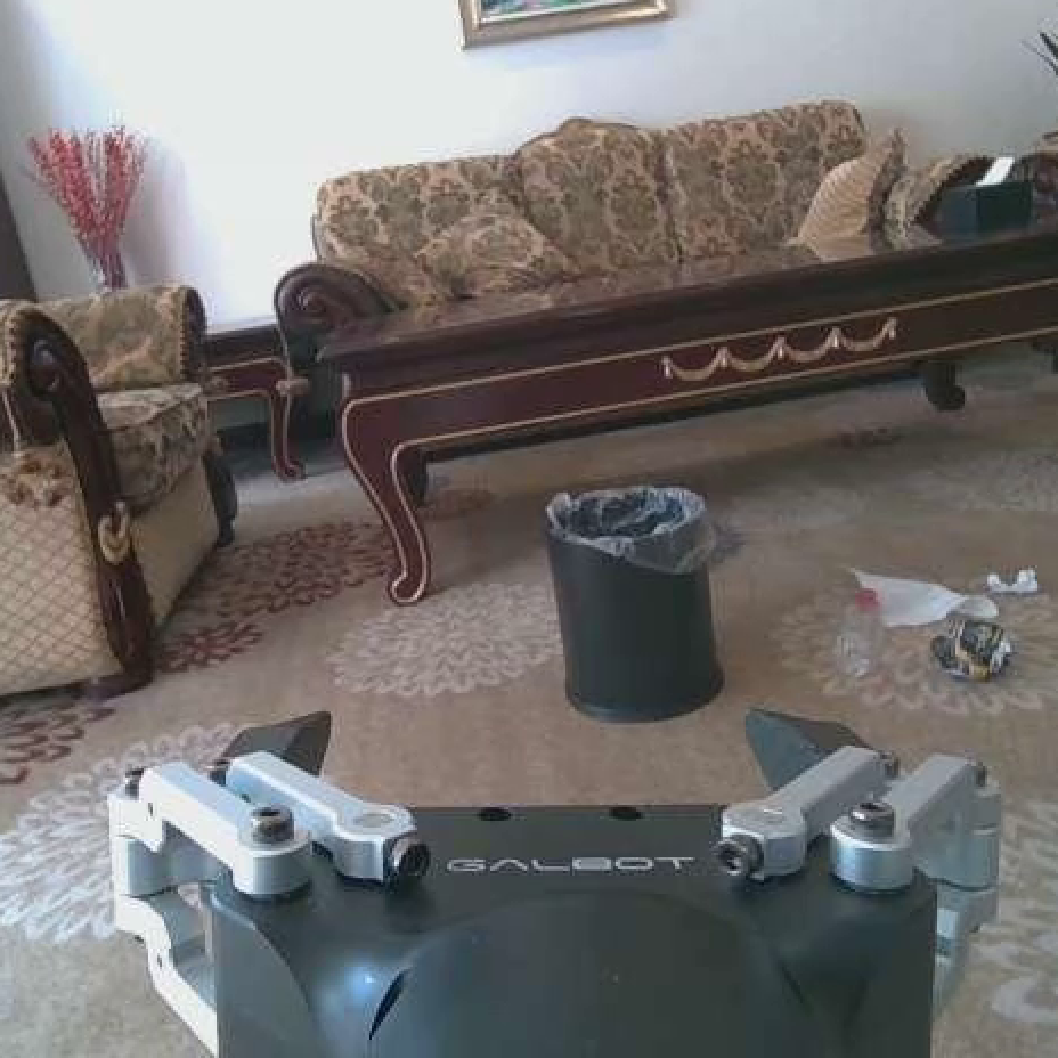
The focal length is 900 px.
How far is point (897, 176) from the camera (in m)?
2.892
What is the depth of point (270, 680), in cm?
153.2
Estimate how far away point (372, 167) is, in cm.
346.9
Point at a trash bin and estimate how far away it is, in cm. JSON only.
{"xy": [635, 546], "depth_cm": 114.3}
